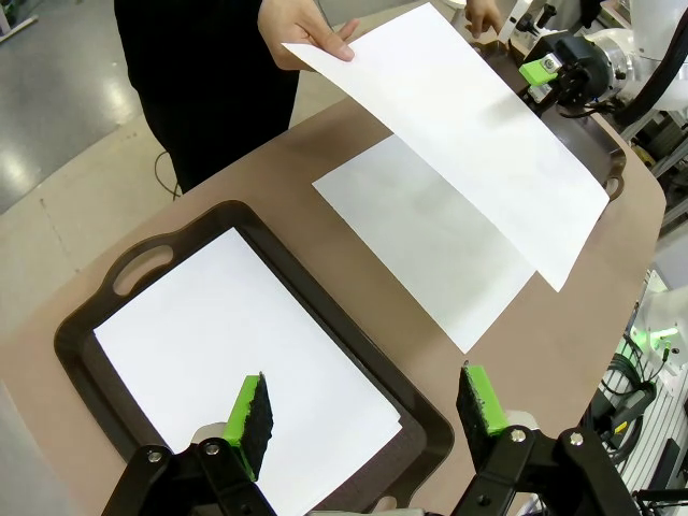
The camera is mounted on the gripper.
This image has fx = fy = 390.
Operator: Would the point at column 105, row 42 be more than 100 cm from the camera in this shot?
Robot: Yes
Operator: Would the point at column 260, row 232 be more than 80 cm from the camera in this shot?
Robot: No
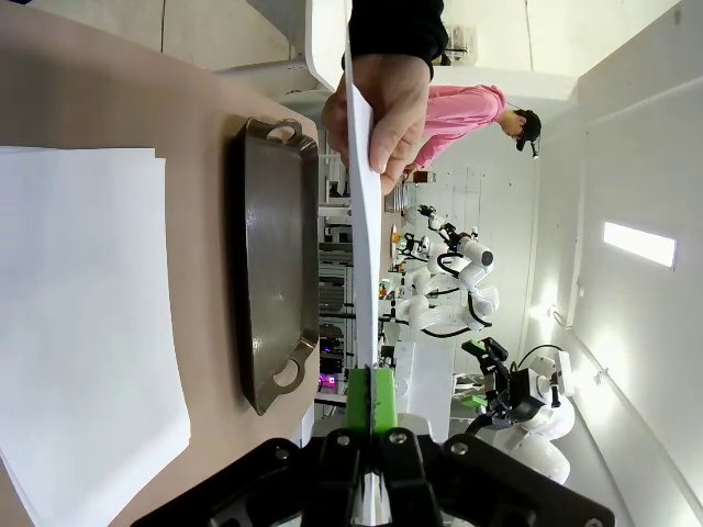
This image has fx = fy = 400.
Operator: Would the point at column 244, row 237 be more than 60 cm from the camera in this shot?
Robot: No
Operator: Would the point at column 613, row 484 be more than 120 cm from the camera in this shot?
Robot: Yes
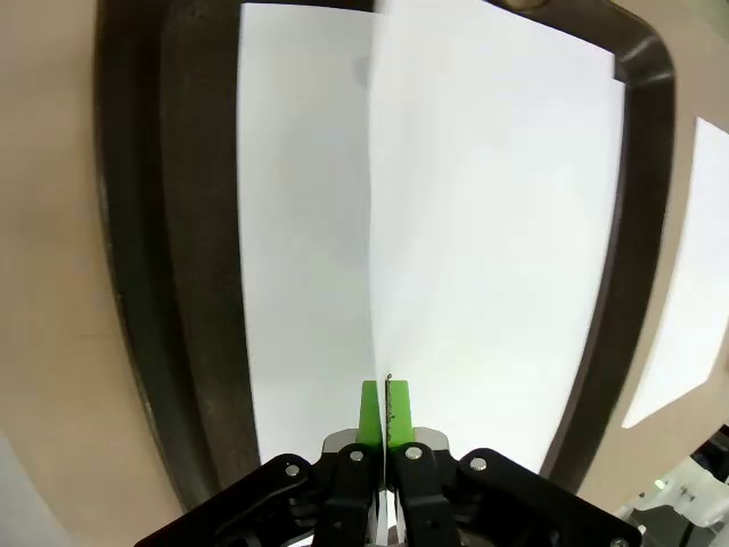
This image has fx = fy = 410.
Operator: Would the point at column 590, row 156 be more than 8 cm from the camera in this shot?
Robot: Yes
Operator: Would the point at column 165, row 397 be more than 27 cm from the camera in this shot?
Robot: No
